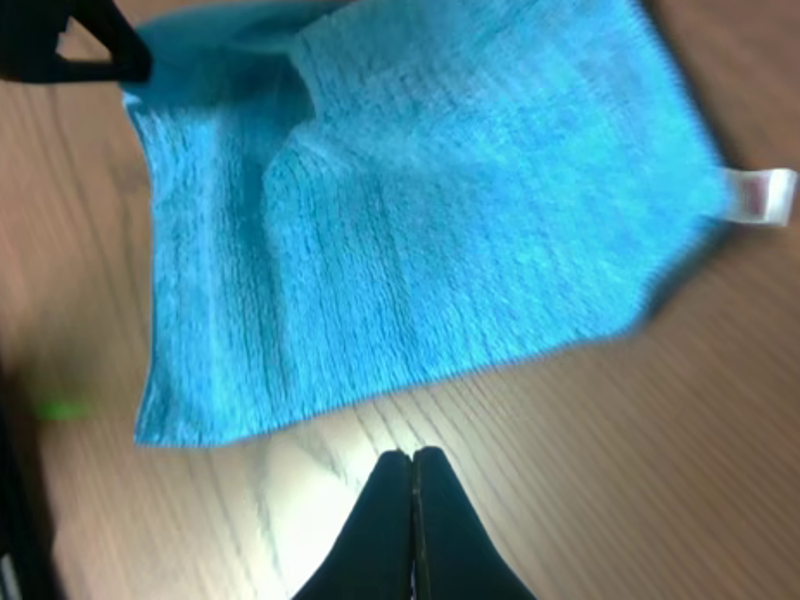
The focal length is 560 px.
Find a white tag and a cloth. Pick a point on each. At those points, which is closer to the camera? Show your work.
White tag: pixel (764, 187), depth ≈ 20.7 cm
Cloth: pixel (438, 175), depth ≈ 26.3 cm
Depths: 20.7 < 26.3
Closer to the camera: white tag
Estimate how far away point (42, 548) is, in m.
0.331
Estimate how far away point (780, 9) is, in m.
0.220
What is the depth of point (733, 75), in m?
0.222
